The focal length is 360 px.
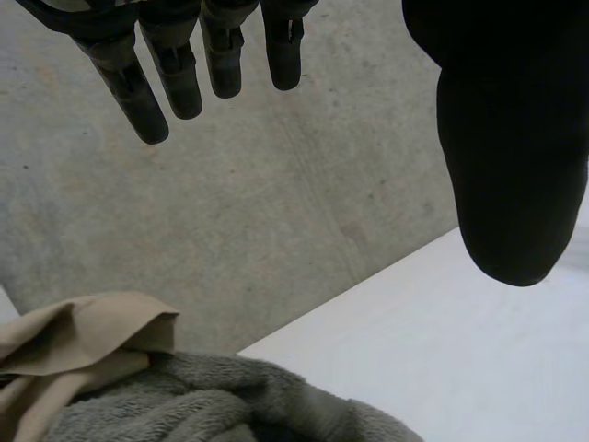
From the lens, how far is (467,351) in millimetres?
416

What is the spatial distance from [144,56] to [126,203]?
26.3 centimetres

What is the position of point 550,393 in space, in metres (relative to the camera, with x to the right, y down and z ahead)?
(0.228, 0.151, 0.319)

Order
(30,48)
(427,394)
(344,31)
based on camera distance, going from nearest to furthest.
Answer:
(427,394), (30,48), (344,31)

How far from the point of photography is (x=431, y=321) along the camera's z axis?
0.504 meters

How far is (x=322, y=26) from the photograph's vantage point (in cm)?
70.9

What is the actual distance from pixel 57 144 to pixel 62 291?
0.255 meters

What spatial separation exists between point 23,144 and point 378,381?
2.185ft

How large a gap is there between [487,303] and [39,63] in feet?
2.592

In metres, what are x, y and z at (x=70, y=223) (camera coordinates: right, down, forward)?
(-0.391, -0.002, 0.624)

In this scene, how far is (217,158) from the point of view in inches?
26.64

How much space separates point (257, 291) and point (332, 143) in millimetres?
332

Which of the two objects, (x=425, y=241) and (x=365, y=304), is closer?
(x=365, y=304)

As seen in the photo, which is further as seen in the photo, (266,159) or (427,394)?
(266,159)

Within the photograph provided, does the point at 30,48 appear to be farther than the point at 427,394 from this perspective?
Yes

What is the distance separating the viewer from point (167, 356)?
10.73 inches

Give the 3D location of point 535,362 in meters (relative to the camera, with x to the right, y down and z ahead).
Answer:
(0.239, 0.138, 0.357)

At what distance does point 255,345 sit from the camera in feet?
2.295

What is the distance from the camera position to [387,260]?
77.3cm

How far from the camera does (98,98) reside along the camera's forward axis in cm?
62.2

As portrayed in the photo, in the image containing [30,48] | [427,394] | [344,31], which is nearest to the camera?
[427,394]

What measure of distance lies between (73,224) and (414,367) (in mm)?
590

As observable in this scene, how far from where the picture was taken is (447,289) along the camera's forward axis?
22.28 inches
